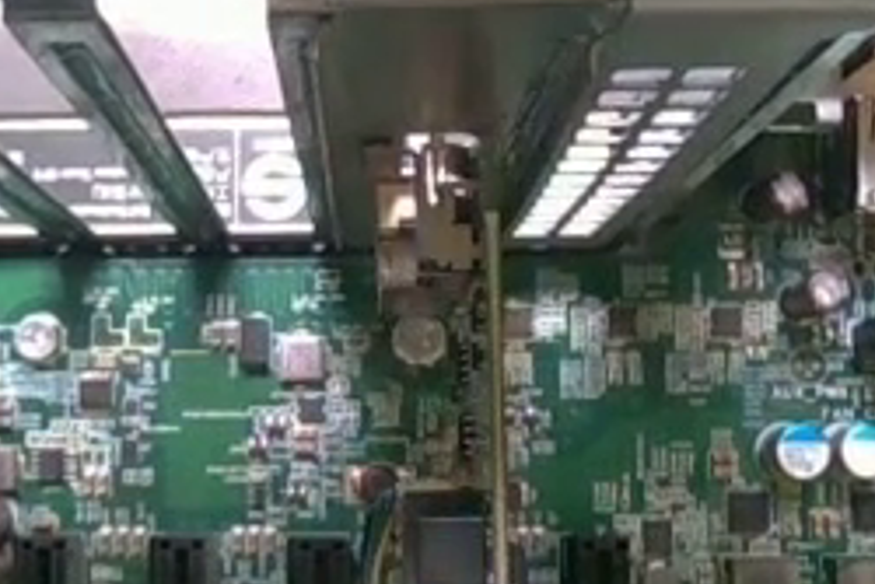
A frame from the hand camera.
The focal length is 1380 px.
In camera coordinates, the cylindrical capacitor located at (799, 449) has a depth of 0.201m.
